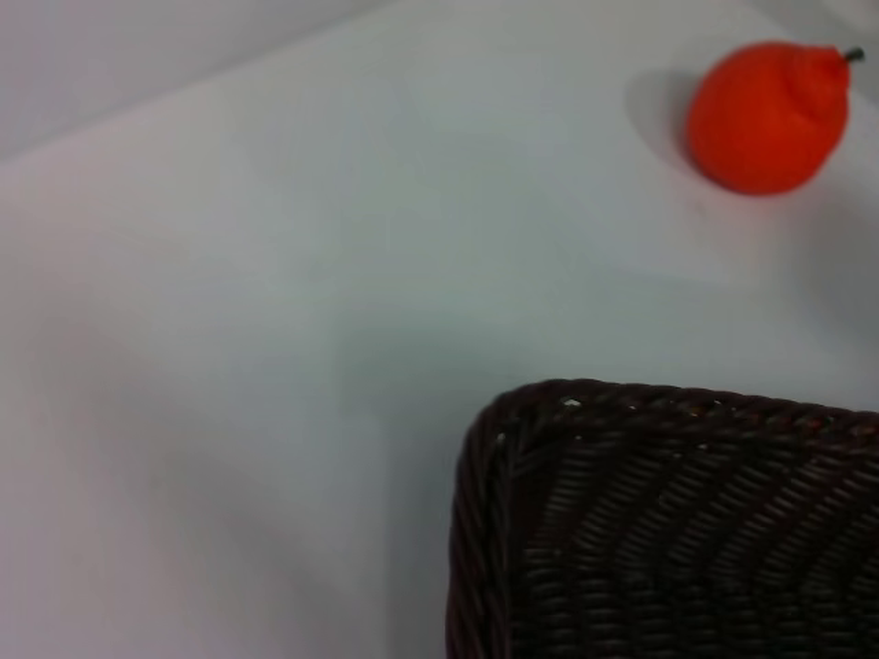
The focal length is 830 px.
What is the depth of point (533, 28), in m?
0.54
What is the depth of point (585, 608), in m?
0.34
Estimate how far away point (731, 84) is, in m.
0.46
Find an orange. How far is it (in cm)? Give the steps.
Location: (767, 120)
Edge pixels: (750, 194), (785, 43)
Size in pixels = sqrt((785 - 750)^2 + (194 - 43)^2) = 155 px
True size: about 8.2 cm
Distance = focal length * true size / size in pixels = 830 * 8.2 / 155 = 43.9 cm
